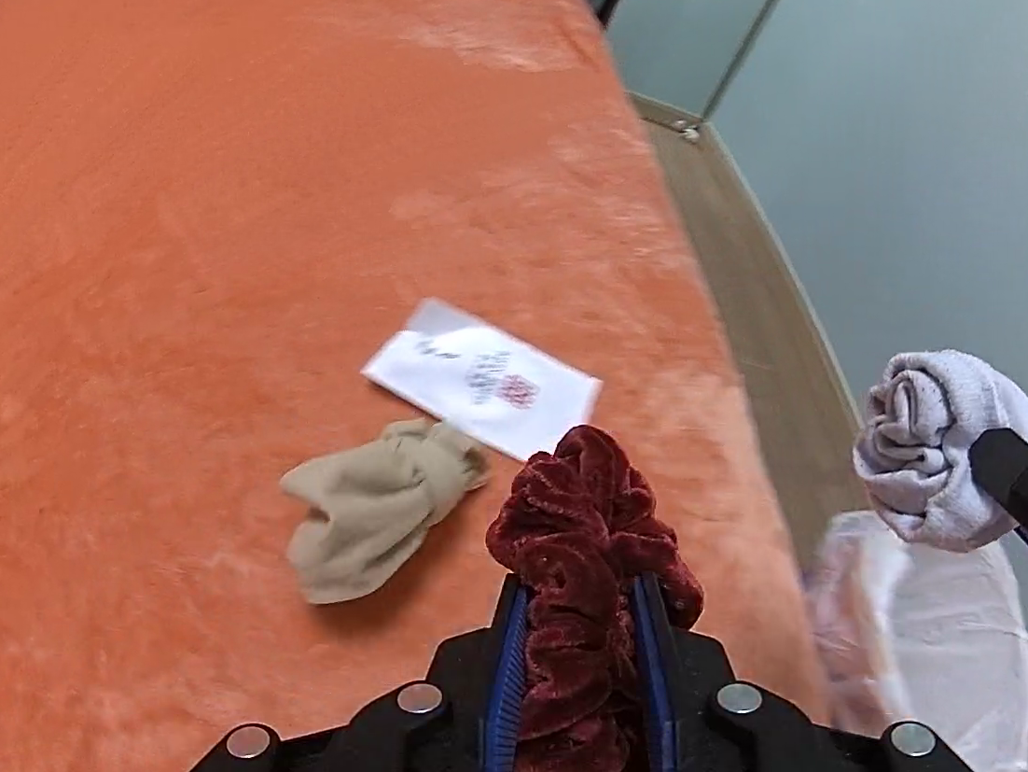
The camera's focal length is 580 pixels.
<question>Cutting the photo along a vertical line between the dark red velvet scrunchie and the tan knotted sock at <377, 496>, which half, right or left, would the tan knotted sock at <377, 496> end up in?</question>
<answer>left</answer>
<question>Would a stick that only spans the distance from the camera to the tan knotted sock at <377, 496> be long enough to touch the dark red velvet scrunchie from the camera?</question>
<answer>yes</answer>
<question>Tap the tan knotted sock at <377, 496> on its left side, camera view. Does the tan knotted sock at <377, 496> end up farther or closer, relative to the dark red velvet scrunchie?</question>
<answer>closer</answer>
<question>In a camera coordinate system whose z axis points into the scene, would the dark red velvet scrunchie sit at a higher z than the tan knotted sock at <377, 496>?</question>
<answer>no</answer>
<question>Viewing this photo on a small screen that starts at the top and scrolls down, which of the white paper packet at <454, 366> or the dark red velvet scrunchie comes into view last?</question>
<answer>the dark red velvet scrunchie</answer>
